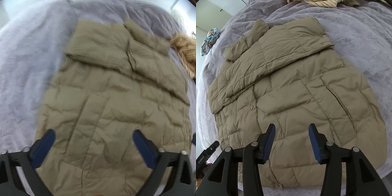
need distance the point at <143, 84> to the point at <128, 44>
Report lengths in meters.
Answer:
0.134 m
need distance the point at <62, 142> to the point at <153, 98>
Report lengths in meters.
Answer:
0.243 m
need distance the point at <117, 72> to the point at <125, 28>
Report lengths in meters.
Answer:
0.229 m
